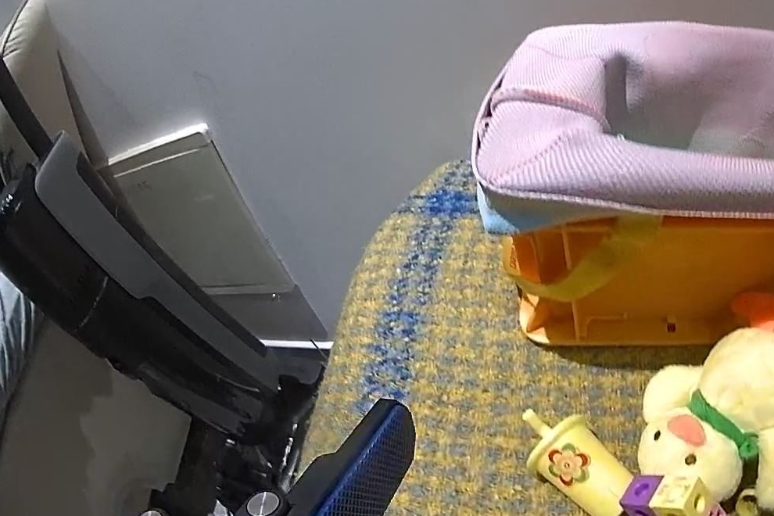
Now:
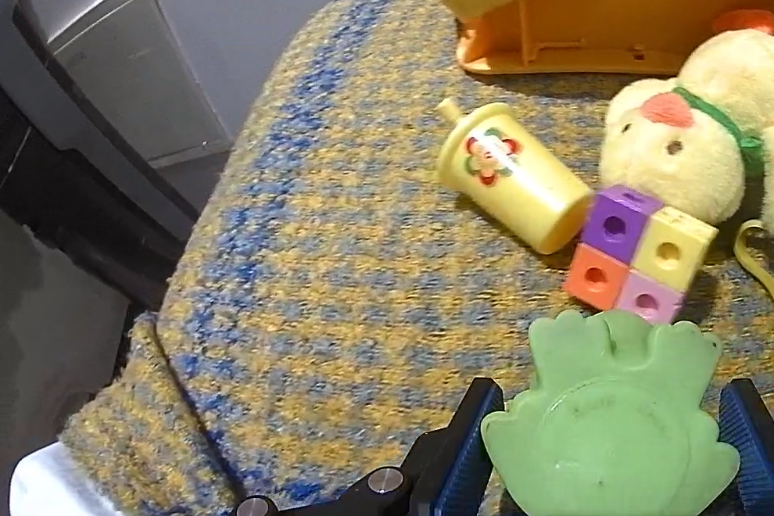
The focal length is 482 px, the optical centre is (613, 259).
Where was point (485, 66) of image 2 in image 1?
[545, 337]
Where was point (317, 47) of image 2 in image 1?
[390, 277]
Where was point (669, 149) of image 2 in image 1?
[687, 461]
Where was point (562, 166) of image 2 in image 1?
[615, 461]
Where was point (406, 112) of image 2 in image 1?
[481, 375]
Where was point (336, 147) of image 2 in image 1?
[427, 403]
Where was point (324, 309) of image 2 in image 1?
out of view
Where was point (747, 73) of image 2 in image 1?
[750, 390]
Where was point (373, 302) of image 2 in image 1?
out of view
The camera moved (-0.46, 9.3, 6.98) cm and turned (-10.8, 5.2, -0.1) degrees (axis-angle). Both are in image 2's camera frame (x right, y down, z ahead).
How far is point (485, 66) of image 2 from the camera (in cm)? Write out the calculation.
In image 1: (545, 337)
Lens distortion: too large to triangulate
Depth ≈ 23.0 cm
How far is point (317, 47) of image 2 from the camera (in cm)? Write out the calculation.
In image 1: (390, 277)
Lens distortion: too large to triangulate
Depth ≈ 25.6 cm
